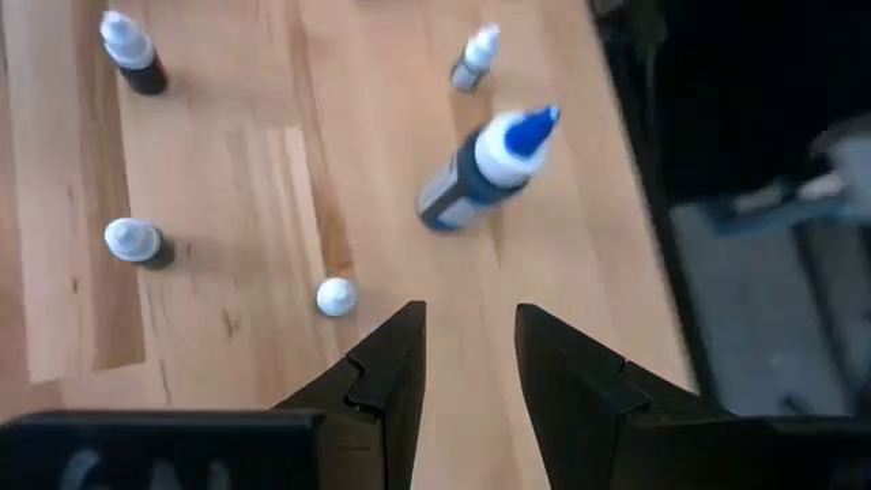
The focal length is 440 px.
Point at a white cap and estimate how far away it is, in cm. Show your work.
Position in the image: (336, 297)
Edges: (316, 297), (354, 297)
Size in pixels = 354 - 316 = 38 px
Physical size ≈ 1.8 cm
Distance = focal length · physical size / size in pixels = 440 · 1.8 / 38 = 20.8 cm
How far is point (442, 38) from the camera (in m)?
0.291
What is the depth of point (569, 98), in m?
0.314
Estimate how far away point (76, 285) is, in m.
0.204
